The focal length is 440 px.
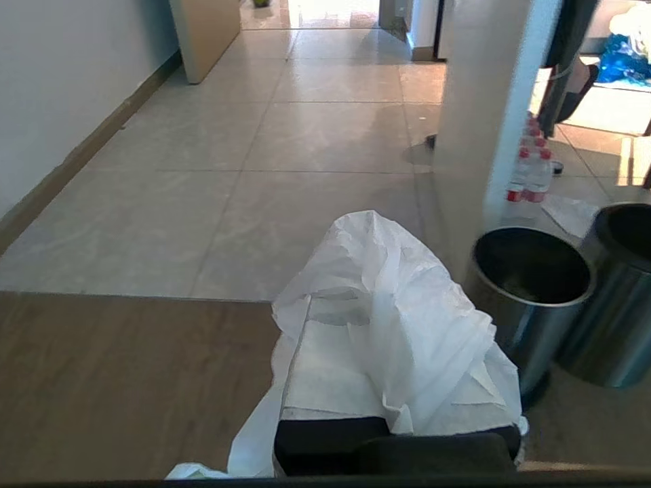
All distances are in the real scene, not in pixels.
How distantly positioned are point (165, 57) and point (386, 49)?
4.042 ft

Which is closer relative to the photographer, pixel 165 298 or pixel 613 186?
pixel 165 298

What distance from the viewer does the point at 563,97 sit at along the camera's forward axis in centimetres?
139.1

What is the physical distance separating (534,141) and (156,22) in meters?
1.91

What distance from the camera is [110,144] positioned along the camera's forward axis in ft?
5.78

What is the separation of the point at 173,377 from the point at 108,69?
142.8 centimetres

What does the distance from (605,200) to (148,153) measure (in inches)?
62.83

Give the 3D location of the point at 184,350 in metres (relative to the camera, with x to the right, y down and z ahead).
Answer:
(-0.316, 0.240, 0.985)

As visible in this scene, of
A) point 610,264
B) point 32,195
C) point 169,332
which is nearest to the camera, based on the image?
point 610,264

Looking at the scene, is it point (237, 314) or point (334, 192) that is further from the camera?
point (334, 192)

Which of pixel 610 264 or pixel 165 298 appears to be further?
pixel 165 298

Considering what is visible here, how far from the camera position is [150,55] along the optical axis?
2.15 metres

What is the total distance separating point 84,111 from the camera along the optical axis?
1.65m

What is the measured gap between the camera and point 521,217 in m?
1.31

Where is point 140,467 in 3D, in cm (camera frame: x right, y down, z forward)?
(-33.8, 40.7, 79.3)

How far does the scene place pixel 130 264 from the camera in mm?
1202

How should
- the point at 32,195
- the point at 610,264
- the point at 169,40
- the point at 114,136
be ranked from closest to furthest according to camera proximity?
the point at 610,264 → the point at 32,195 → the point at 114,136 → the point at 169,40

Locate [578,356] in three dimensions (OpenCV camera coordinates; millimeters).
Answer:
(515, 230, 895)

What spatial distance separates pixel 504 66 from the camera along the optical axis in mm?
771

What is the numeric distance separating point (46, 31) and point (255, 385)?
53.13 inches

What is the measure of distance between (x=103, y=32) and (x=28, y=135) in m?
0.64

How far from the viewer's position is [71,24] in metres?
1.56

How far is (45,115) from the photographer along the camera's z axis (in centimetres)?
144.2
